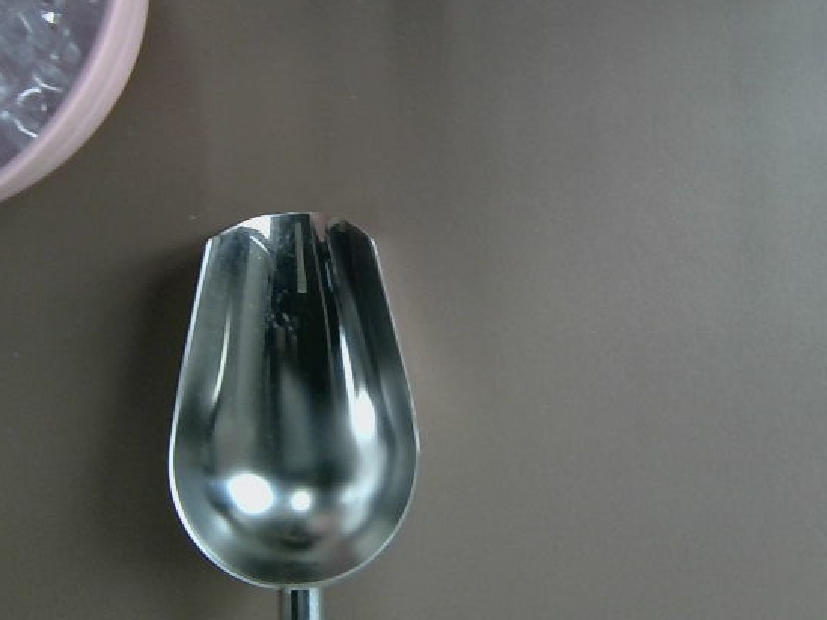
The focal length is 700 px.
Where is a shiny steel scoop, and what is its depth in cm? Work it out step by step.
Pixel: (296, 440)
Edge pixels: (175, 416), (413, 416)
Size in pixels = 413 - 175 = 238 px
Actual size ≈ 9.5 cm
Distance from the camera = focal length × actual size / size in pixels = 700 × 9.5 / 238 = 27.9 cm
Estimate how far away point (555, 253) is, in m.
0.316
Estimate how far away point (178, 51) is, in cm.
30.9
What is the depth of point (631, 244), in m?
0.316
